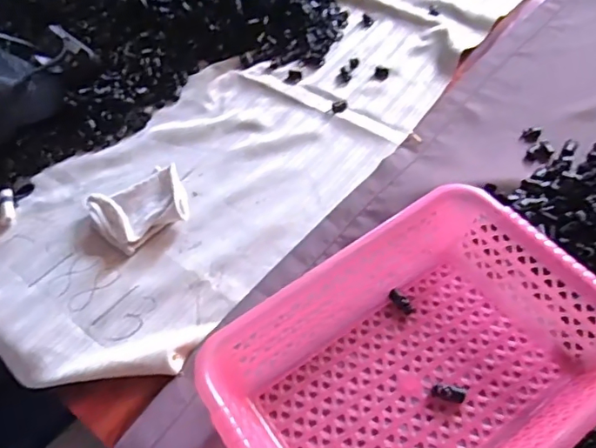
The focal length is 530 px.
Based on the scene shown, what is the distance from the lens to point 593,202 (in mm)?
534

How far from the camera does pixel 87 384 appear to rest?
0.468m

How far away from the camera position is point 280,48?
0.739 metres

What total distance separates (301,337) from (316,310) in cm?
2.8

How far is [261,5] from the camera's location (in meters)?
0.733

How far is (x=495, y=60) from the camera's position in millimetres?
721

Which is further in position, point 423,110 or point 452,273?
point 423,110

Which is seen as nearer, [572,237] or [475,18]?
[572,237]

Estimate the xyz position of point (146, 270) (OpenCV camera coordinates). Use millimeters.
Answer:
(-157, 49, 546)

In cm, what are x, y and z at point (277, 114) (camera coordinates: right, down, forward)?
(-2.6, -14.0, 67.4)

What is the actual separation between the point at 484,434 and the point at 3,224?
0.533m

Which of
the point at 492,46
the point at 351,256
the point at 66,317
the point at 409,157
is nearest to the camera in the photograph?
the point at 351,256

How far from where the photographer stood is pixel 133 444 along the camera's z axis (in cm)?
44.0

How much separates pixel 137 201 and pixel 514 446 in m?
0.440

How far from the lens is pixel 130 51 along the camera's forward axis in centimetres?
71.2

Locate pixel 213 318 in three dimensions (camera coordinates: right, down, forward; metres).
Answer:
(-0.081, 0.091, 0.508)

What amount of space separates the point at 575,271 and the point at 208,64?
20.70 inches

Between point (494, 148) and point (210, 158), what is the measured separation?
337mm

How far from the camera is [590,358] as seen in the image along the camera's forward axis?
17.69 inches

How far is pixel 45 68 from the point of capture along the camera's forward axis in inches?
26.67

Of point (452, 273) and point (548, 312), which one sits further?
point (452, 273)

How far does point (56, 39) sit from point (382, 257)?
20.42 inches

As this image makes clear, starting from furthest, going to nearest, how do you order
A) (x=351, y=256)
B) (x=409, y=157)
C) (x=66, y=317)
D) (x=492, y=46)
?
1. (x=492, y=46)
2. (x=409, y=157)
3. (x=66, y=317)
4. (x=351, y=256)
